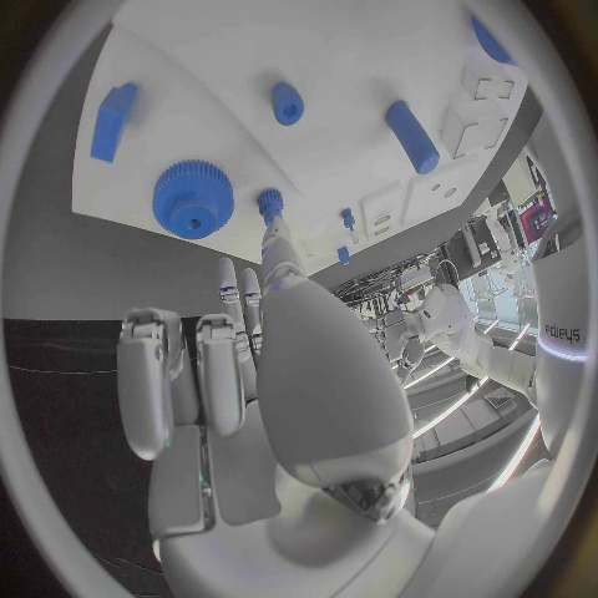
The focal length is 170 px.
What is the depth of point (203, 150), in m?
0.080
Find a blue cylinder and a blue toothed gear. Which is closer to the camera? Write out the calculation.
Blue cylinder: at (417, 155), depth ~ 6.3 cm
Blue toothed gear: at (192, 198), depth ~ 9.1 cm
Depths: 6.3 < 9.1
Answer: blue cylinder
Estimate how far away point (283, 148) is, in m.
0.086
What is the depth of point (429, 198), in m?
0.183
